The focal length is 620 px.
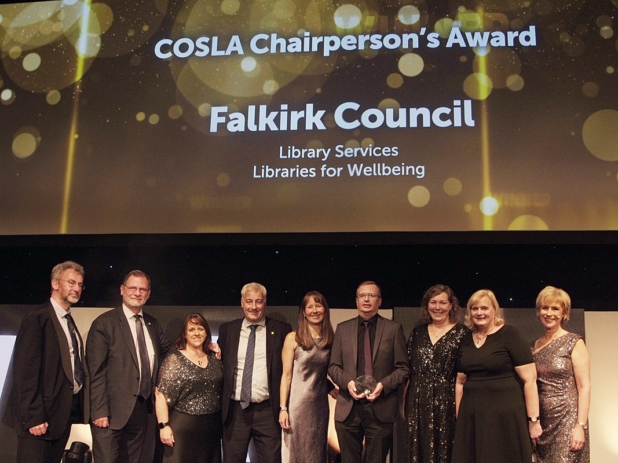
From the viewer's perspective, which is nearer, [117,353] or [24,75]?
[117,353]

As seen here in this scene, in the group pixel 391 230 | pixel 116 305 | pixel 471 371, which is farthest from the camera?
pixel 116 305

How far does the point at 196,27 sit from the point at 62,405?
2771 mm

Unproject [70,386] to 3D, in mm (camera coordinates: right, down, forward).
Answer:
(-1308, 849, 3384)

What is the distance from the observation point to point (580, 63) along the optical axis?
4128 millimetres

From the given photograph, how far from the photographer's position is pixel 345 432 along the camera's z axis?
345cm

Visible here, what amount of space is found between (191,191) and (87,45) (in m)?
1.47

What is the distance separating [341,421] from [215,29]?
2896mm

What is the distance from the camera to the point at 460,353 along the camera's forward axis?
10.9 ft

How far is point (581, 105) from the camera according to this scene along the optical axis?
13.3 ft

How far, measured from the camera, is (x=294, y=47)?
14.5 feet

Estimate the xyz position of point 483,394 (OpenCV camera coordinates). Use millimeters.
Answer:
(913, 854, 3218)

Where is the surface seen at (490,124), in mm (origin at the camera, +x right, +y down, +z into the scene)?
(1205, -712, 4070)

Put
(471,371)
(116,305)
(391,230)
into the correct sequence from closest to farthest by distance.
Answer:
(471,371), (391,230), (116,305)

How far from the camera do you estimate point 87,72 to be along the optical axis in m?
4.56

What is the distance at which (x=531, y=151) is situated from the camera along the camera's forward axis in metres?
3.99

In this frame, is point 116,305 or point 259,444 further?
point 116,305

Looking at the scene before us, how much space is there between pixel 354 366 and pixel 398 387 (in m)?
0.27

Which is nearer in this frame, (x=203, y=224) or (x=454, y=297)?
(x=454, y=297)

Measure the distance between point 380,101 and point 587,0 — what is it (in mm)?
1609

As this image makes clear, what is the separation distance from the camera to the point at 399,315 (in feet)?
14.5

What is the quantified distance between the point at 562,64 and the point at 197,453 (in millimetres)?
3387

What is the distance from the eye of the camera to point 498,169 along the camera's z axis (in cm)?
399
